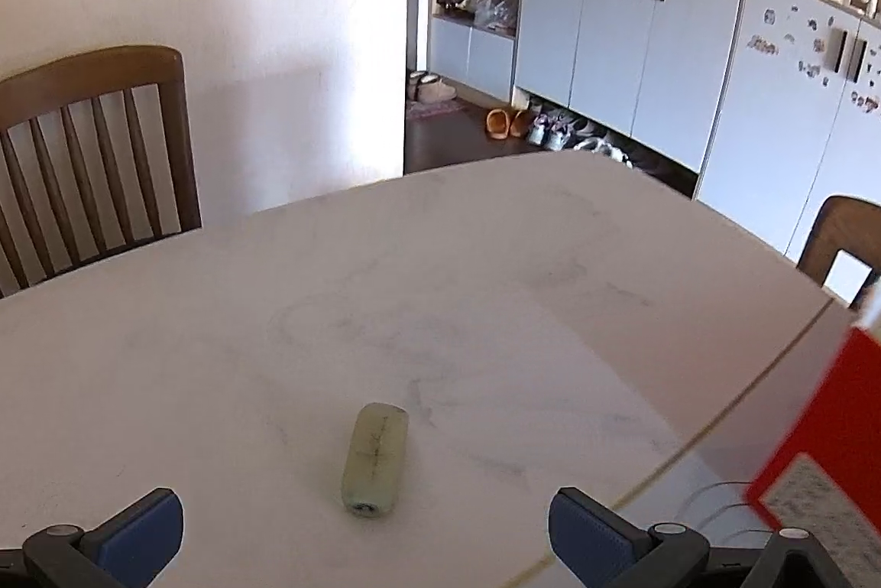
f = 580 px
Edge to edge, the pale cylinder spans 2.4 cm.
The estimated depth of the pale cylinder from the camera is 23.0 cm.
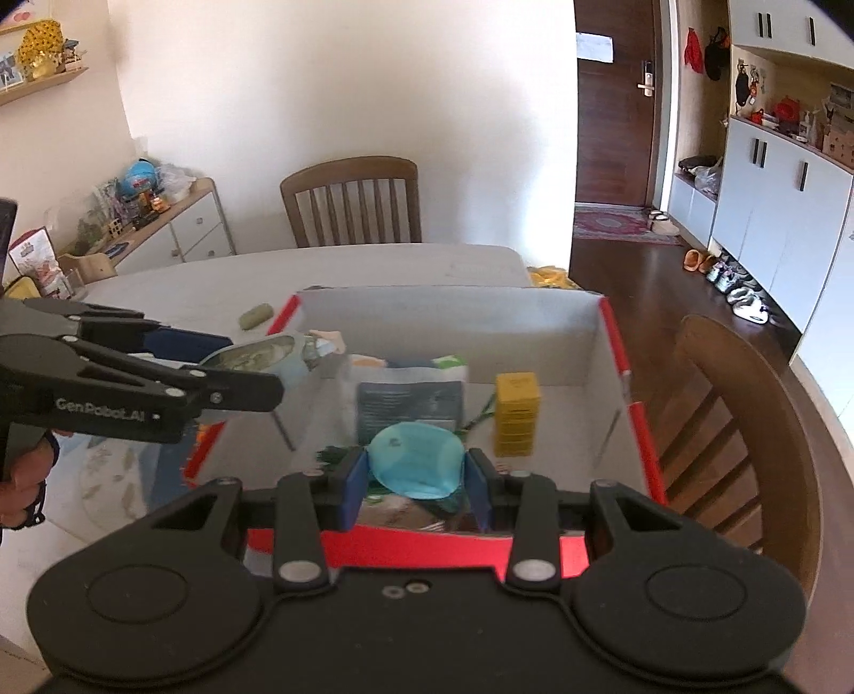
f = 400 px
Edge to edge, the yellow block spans 3.5 cm.
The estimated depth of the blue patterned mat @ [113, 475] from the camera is 34.5 cm.
